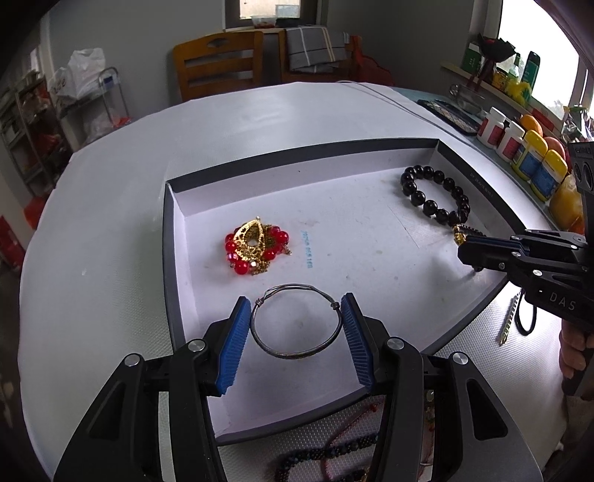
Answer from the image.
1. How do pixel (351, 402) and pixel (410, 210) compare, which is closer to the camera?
Pixel (351, 402).
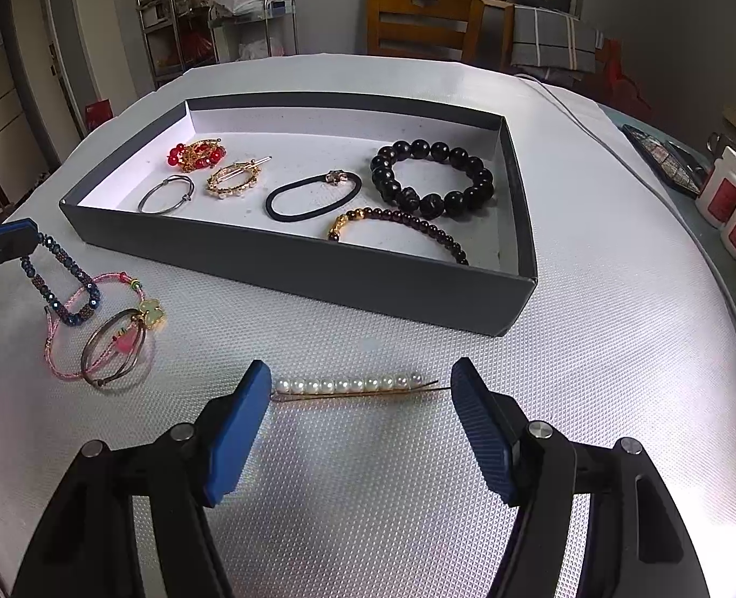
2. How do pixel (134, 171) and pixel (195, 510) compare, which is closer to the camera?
Pixel (195, 510).
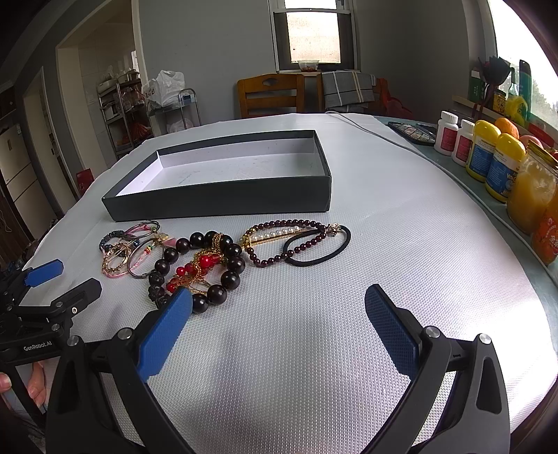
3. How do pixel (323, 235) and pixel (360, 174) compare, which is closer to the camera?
Pixel (323, 235).
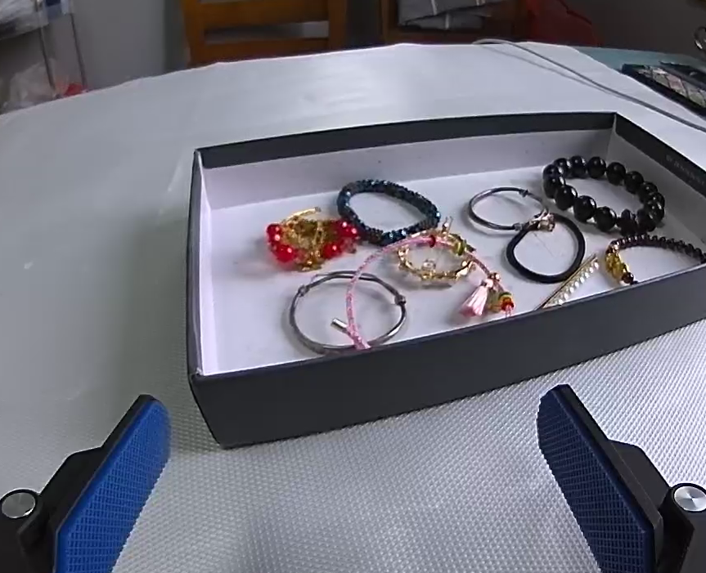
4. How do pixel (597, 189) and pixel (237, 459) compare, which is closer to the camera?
Pixel (237, 459).
